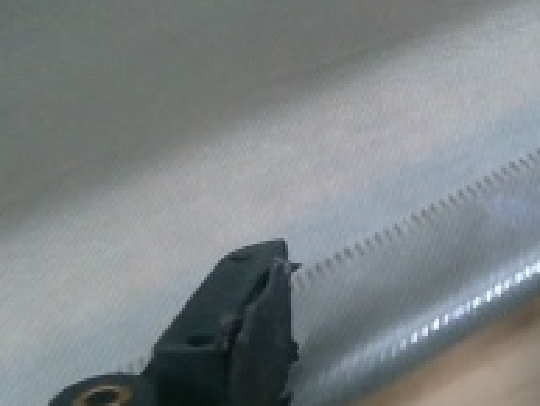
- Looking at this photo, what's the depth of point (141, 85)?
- 6.7in
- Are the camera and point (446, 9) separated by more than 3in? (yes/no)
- Yes
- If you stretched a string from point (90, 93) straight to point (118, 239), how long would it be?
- 2.3in
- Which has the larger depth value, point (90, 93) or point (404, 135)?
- Point (90, 93)
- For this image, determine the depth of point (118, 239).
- 5.1in
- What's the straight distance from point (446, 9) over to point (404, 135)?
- 2.0in
